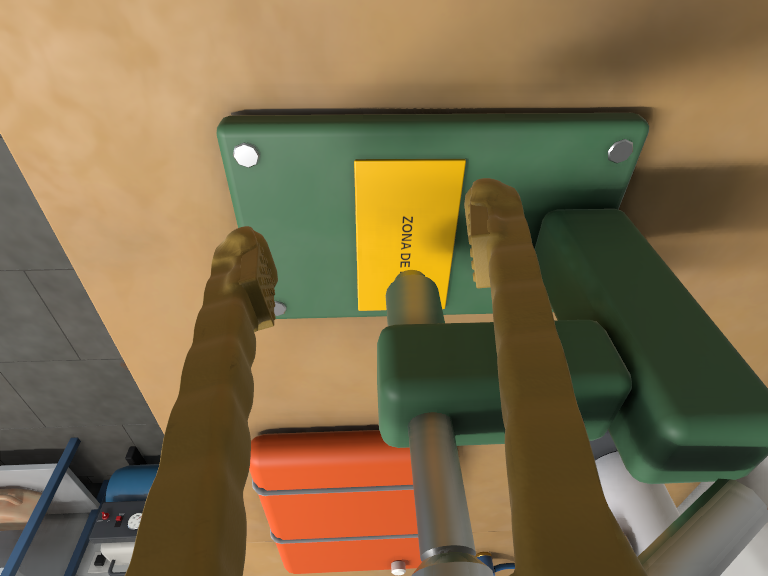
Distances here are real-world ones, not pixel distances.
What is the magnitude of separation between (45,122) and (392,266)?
0.205 meters

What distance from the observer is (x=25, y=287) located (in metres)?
1.434

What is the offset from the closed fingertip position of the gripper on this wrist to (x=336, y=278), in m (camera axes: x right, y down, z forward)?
(-0.025, 0.013, 0.130)

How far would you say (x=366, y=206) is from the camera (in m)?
0.265

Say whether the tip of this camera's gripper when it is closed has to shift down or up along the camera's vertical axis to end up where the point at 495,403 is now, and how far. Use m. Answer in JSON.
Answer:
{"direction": "down", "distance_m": 0.063}

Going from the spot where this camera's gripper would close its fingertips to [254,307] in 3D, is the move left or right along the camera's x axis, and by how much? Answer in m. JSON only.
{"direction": "left", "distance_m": 0.034}

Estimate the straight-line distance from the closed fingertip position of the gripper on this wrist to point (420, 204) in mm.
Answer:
101

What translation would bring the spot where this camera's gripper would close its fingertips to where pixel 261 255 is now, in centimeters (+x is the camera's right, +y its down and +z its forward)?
(-3.6, 0.8, -1.1)

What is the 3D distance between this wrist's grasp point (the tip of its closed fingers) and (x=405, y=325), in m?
0.046

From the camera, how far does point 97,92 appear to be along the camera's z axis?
0.787ft

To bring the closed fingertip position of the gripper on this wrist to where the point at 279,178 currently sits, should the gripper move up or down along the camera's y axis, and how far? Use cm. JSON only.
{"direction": "up", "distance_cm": 4.1}

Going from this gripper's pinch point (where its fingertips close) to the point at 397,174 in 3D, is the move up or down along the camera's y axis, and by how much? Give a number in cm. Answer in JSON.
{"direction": "up", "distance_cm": 4.2}

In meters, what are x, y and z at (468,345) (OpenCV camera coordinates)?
(0.034, 0.023, 0.189)

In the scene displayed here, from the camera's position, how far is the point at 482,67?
0.240 meters

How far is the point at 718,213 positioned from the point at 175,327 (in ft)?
1.276

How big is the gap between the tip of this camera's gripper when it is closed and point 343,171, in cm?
9.4

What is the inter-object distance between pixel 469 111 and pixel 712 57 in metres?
0.127

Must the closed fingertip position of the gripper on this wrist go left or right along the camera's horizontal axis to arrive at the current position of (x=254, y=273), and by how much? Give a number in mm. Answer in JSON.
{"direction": "left", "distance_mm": 33}

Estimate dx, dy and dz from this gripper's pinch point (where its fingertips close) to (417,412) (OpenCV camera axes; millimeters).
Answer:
(19, 67, 7)

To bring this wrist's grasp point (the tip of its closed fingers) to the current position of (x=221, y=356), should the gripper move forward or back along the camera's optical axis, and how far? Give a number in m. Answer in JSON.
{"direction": "back", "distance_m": 0.066}
